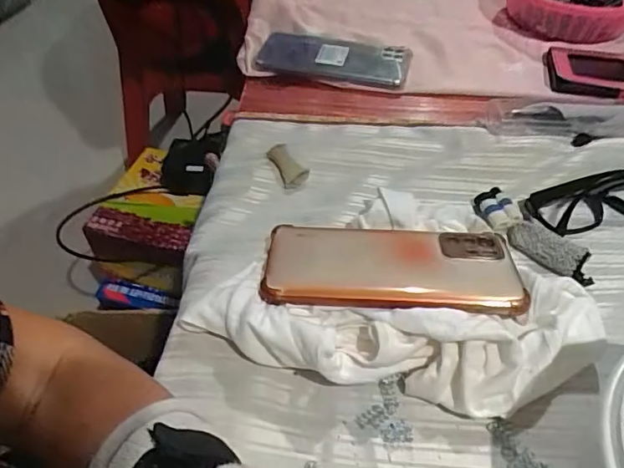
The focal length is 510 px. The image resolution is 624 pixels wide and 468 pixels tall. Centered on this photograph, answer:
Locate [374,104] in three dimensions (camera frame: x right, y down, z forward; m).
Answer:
(0.066, -0.136, 0.538)

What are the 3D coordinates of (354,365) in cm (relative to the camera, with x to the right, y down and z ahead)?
(2.5, 7.7, 29.8)

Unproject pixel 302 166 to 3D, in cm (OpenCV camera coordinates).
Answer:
(-0.8, -5.9, 44.6)

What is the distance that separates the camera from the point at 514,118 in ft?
1.547

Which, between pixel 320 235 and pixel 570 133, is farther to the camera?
pixel 570 133

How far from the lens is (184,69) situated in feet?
2.734

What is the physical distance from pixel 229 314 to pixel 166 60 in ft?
2.183

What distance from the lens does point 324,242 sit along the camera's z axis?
354 mm

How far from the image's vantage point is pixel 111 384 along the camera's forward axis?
0.265 m

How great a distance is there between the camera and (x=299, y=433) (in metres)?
0.290

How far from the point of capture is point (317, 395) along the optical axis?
307 mm

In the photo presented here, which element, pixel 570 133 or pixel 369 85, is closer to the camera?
pixel 570 133

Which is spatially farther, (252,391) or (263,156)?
(263,156)

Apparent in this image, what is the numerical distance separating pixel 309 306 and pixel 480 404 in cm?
11.3

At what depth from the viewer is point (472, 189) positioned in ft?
1.411

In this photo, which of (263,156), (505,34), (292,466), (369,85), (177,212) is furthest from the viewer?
(177,212)

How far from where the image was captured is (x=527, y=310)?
309 mm

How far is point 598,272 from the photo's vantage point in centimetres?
37.0

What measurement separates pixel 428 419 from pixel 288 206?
0.201m

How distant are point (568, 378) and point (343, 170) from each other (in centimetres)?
23.9

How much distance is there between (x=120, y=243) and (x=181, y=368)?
1.699ft

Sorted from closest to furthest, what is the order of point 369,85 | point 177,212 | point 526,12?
point 369,85 → point 526,12 → point 177,212
